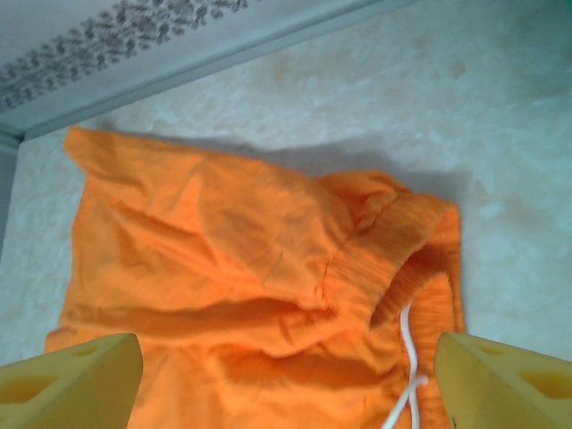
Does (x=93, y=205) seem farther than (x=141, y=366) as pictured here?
Yes

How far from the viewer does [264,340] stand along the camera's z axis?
306mm

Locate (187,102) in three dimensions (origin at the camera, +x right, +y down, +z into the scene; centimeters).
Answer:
(-13.0, -15.3, 46.1)

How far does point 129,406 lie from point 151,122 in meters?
0.462

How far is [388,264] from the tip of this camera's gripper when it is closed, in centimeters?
14.7

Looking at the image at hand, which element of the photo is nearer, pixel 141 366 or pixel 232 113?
pixel 141 366

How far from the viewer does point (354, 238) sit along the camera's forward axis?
0.792 feet

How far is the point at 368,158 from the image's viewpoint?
0.332 metres

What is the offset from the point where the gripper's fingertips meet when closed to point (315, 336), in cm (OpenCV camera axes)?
(2.4, 6.2, 19.5)

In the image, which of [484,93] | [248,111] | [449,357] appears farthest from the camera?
[248,111]

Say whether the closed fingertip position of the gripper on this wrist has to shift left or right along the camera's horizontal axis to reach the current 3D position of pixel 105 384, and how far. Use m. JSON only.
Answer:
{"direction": "left", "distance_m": 0.040}

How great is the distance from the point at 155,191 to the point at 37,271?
293mm

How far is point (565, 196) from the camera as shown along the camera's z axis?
25.6cm

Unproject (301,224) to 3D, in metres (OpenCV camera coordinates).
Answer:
(0.011, 0.005, 0.259)

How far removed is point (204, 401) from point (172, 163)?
0.845ft

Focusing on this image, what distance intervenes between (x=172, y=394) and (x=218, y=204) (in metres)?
0.194

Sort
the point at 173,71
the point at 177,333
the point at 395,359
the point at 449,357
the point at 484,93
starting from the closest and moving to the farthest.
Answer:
the point at 449,357
the point at 395,359
the point at 484,93
the point at 177,333
the point at 173,71

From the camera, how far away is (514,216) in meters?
0.268

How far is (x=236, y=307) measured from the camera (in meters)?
0.352

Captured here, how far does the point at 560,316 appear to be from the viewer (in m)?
0.244

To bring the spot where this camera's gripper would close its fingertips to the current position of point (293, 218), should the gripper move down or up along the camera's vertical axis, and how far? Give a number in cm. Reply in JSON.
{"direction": "up", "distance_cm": 3.5}

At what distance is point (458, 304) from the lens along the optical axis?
0.871 feet

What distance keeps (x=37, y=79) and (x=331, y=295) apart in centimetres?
56.6

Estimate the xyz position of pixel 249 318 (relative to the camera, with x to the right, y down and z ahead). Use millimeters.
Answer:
(-34, 94, 329)

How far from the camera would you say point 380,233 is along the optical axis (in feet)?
0.797

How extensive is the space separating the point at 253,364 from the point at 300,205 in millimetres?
157

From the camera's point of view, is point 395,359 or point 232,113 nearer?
point 395,359
